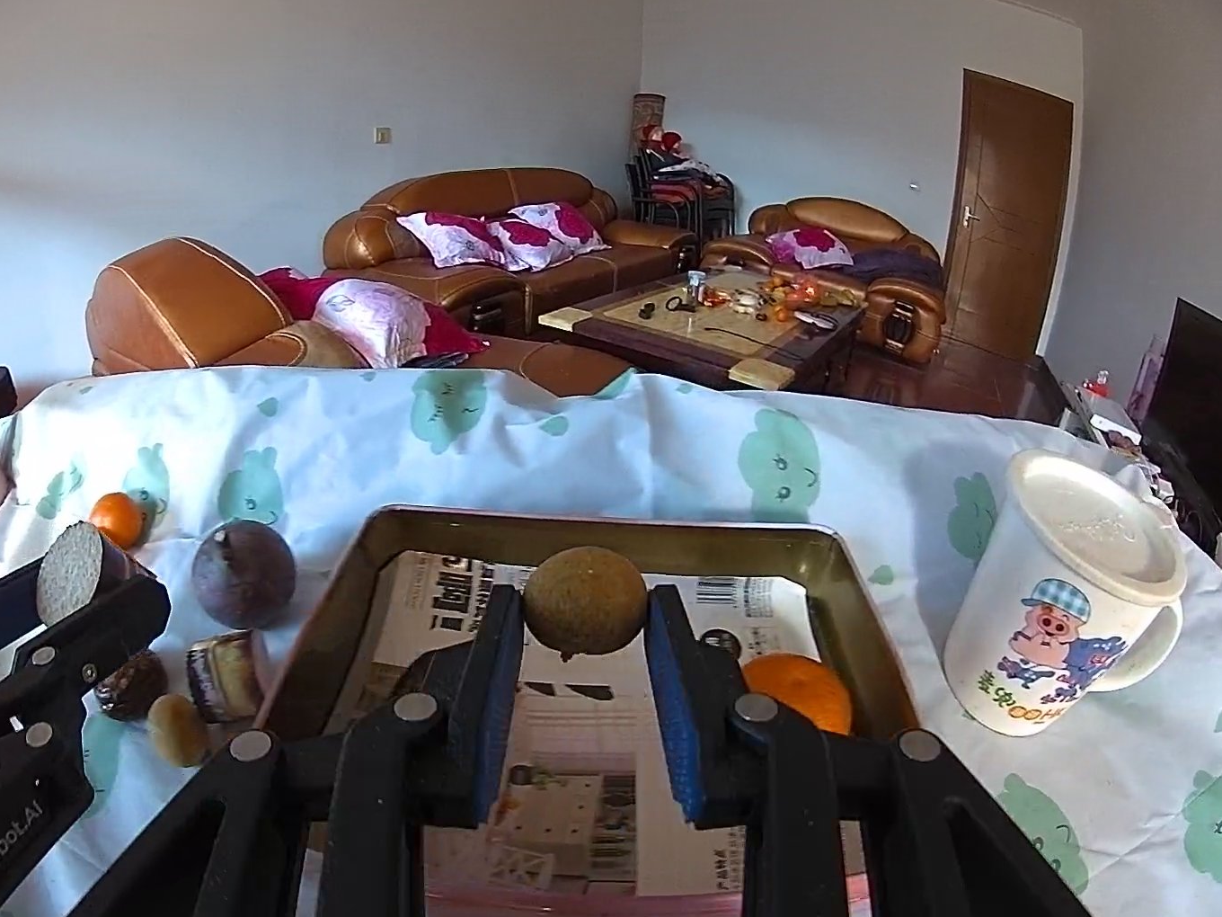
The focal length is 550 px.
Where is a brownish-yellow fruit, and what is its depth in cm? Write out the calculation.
Position in the image: (584, 604)
Opposite edges: (577, 548), (592, 654)
Size in the image = sqrt((592 - 577)^2 + (654 - 548)^2) = 107 px
Real size ≈ 2.3 cm
Distance from the camera = focal length * real size / size in the image = 550 * 2.3 / 107 = 11.8 cm
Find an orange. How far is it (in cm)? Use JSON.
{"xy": [799, 681], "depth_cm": 16.1}
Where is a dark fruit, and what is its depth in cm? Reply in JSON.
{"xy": [245, 572], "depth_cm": 19.5}
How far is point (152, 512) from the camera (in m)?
0.264
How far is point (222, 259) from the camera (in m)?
1.059
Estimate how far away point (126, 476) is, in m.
0.267
